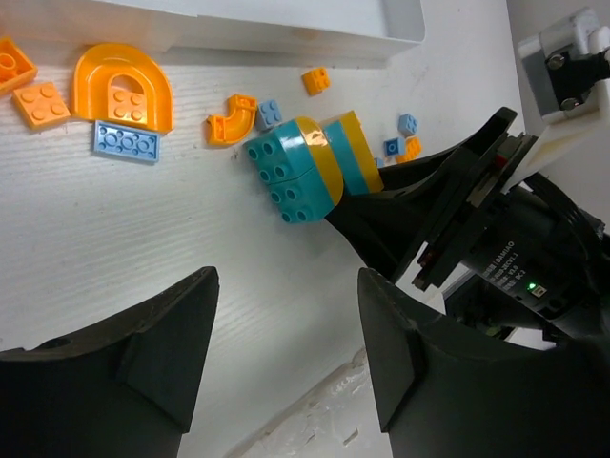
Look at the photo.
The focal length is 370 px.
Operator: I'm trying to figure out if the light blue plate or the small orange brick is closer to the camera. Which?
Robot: The light blue plate
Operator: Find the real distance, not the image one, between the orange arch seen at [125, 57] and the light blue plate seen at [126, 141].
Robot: Approx. 42 millimetres
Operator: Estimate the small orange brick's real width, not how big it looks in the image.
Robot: Approx. 20 millimetres
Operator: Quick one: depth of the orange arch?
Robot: Approx. 188 millimetres
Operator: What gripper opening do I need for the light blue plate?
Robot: Approx. 17 millimetres
